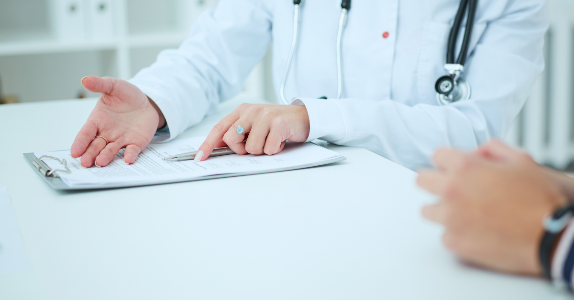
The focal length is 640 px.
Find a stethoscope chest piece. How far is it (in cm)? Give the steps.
Location: (451, 90)
Opposite edges: (436, 91), (470, 89)
Size in pixels = √((470 − 436)² + (91 − 89)²) = 34 px
Actual size ≈ 4.4 cm
Depth = focal length × actual size ÷ size in pixels = 640 × 4.4 ÷ 34 = 82.8 cm
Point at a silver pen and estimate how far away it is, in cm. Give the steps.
Location: (193, 154)
Opposite edges: (163, 159), (232, 150)
Size in pixels = √((232 − 163)² + (159 − 150)²) = 70 px
Actual size ≈ 7.1 cm
Depth = focal length × actual size ÷ size in pixels = 640 × 7.1 ÷ 70 = 64.9 cm
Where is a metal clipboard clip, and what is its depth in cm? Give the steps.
Location: (48, 168)
Opposite edges: (32, 162), (71, 171)
Size in pixels = √((71 − 32)² + (171 − 162)²) = 40 px
Actual size ≈ 3.7 cm
Depth = focal length × actual size ÷ size in pixels = 640 × 3.7 ÷ 40 = 59.2 cm
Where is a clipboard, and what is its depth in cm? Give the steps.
Location: (60, 185)
Opposite edges: (39, 176), (345, 157)
Size in pixels = √((345 − 39)² + (176 − 157)²) = 307 px
Actual size ≈ 28.4 cm
Depth = focal length × actual size ÷ size in pixels = 640 × 28.4 ÷ 307 = 59.2 cm
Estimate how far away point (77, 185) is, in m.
0.567
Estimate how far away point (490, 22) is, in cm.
84.0
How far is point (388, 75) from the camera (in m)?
0.889
